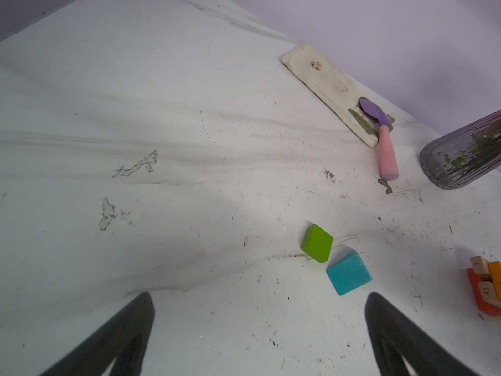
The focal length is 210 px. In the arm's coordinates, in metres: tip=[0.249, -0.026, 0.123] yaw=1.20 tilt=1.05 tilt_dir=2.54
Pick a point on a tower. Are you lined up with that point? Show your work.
Tower: pixel (500, 289)
Spot straight below the gripper: (210, 315)
Gap right in the picture ≈ 0.408 m
Gap up in the picture ≈ 0.030 m
Picture right, in the arm's axes = (cos(yaw), sin(yaw)) = (cos(1.20), sin(1.20)) = (0.362, 0.932)
Picture up, in the arm's axes = (-sin(yaw), cos(yaw)) = (-0.932, 0.362)
Move = gap right * picture right + gap up * picture up = 0.408 * (0.362, 0.932) + 0.030 * (-0.932, 0.362) = (0.120, 0.391) m
New position = tip + move = (0.249, -0.026) + (0.120, 0.391) = (0.369, 0.365) m
Distance to move = sqrt(0.120^2 + 0.391^2) = 0.409 m
Lined up (within 0.02 m)? 0.409 >= 0.02, so no
